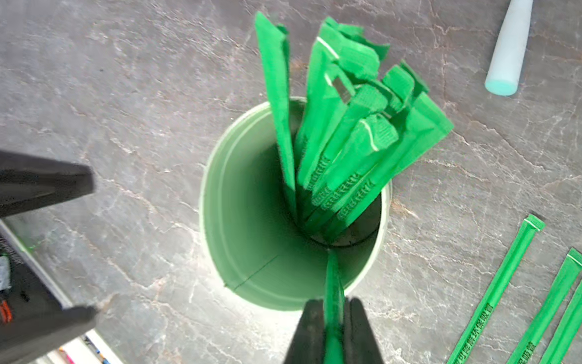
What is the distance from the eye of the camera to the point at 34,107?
44.1cm

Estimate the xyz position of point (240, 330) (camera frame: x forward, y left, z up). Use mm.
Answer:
(363, 47, -133)

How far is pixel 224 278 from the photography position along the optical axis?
195 millimetres

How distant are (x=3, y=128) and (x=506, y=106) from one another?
1.899 feet

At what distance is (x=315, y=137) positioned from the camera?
0.16 m

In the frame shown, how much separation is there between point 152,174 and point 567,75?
42.3cm

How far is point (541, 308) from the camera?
280 millimetres

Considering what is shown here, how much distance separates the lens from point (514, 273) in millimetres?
285

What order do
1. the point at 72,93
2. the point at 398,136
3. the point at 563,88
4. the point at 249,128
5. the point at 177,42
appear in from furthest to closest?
the point at 72,93
the point at 177,42
the point at 563,88
the point at 249,128
the point at 398,136

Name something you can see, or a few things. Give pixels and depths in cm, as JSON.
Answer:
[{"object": "pale mint cup", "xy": [241, 201], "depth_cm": 22.2}]

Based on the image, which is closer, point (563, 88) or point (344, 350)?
point (344, 350)

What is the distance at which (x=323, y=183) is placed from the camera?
0.651 ft

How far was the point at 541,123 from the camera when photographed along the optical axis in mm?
273

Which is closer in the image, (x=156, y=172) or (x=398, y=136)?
(x=398, y=136)

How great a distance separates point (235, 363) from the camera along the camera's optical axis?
0.36m

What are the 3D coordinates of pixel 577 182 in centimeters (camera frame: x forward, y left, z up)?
(26.7, -24.8, -0.1)

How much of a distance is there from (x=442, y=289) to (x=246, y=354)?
0.20 metres

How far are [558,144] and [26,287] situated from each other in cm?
57.1
